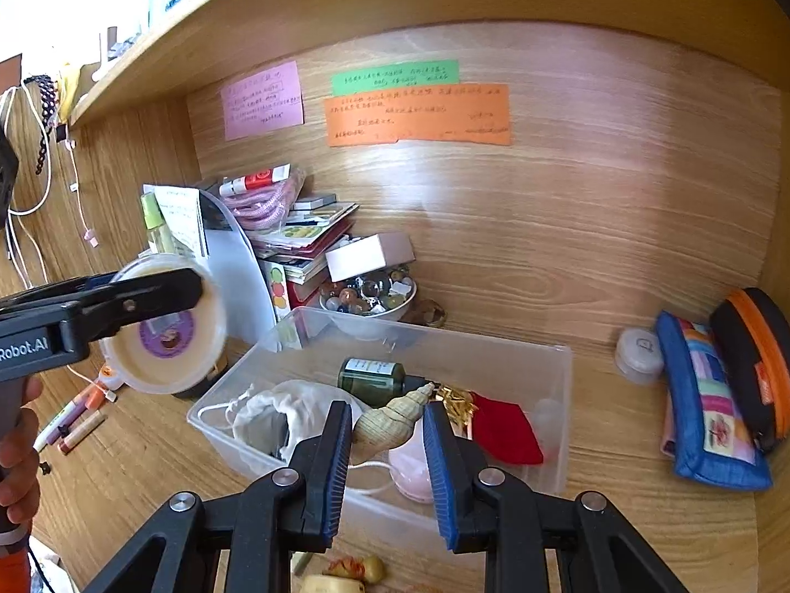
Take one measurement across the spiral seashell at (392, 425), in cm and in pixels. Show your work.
Actual span ≈ 1.6 cm
Edge pixels: (384, 406), (401, 445)
Span in pixels = √((401 − 384)² + (445 − 406)²) = 43 px
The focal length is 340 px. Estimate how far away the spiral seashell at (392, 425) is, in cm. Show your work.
Depth = focal length × actual span / span in pixels = 340 × 1.6 / 43 = 12.7 cm
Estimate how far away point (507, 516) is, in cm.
6.3
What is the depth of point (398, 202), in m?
0.371
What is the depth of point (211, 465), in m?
0.269
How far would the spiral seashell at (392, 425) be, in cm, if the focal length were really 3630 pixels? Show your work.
Depth = focal length × actual span / span in pixels = 3630 × 1.6 / 43 = 135.1 cm
